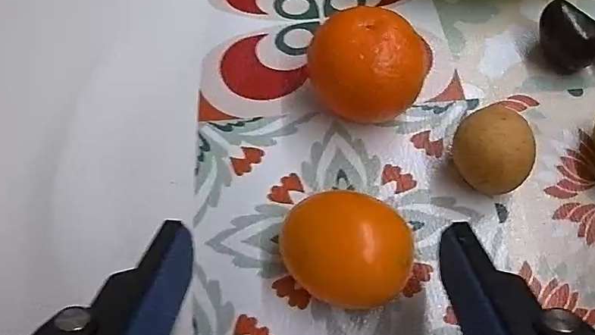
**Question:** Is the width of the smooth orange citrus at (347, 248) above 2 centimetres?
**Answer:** Yes

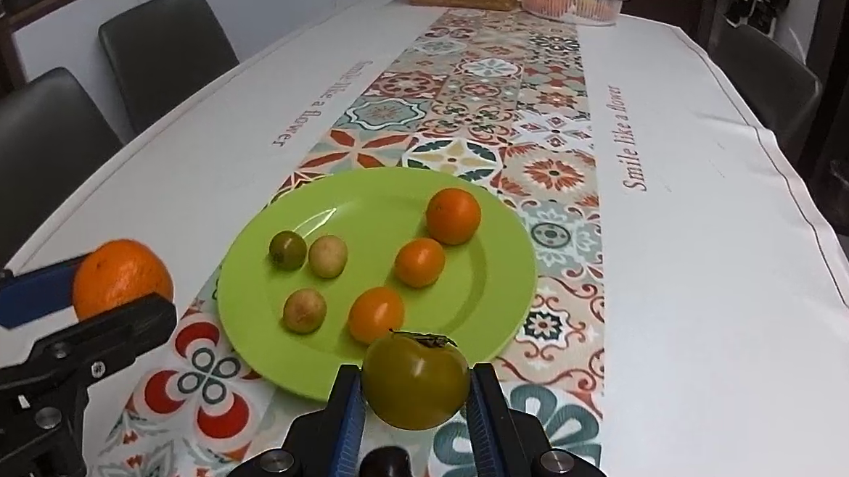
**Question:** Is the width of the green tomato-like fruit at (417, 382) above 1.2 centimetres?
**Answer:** Yes

